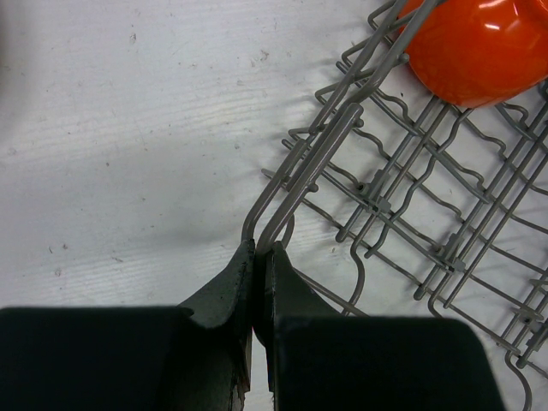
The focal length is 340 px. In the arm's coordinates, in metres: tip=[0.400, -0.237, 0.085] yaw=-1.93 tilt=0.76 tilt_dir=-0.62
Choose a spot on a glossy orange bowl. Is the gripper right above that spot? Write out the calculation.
Glossy orange bowl: at (478, 51)
Going straight down, the gripper lands at: (261, 263)
Error right in the picture ≈ 0.122 m
Error up in the picture ≈ 0.106 m
Picture right, in the arm's axes = (cos(yaw), sin(yaw)) = (cos(-1.93), sin(-1.93)) = (-0.352, -0.936)
Picture up, in the arm's axes = (-sin(yaw), cos(yaw)) = (0.936, -0.352)
Move = error right · picture right + error up · picture up = 0.122 · (-0.352, -0.936) + 0.106 · (0.936, -0.352) = (0.056, -0.152) m
Goal = tip + move = (0.400, -0.237) + (0.056, -0.152) = (0.456, -0.389) m
Length of the move = √(0.056² + (-0.152)²) = 0.162 m
Lined up (within 0.02 m)? 0.162 ≥ 0.02, so no
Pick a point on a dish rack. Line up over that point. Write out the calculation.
Dish rack: at (455, 253)
Going straight down, the gripper lands at: (261, 263)
Error right in the picture ≈ 0.164 m
Error up in the picture ≈ -0.021 m, after correcting for the viewing angle (in raw pixels, the point is above the landing spot)
Picture right, in the arm's axes = (cos(yaw), sin(yaw)) = (cos(-1.93), sin(-1.93)) = (-0.352, -0.936)
Picture up, in the arm's axes = (-sin(yaw), cos(yaw)) = (0.936, -0.352)
Move = error right · picture right + error up · picture up = 0.164 · (-0.352, -0.936) + (-0.021) · (0.936, -0.352) = (-0.077, -0.146) m
Goal = tip + move = (0.400, -0.237) + (-0.077, -0.146) = (0.323, -0.383) m
Length of the move = √((-0.077)² + (-0.146)²) = 0.165 m
Lined up before the move (within 0.02 m)? 0.165 ≥ 0.02, so no
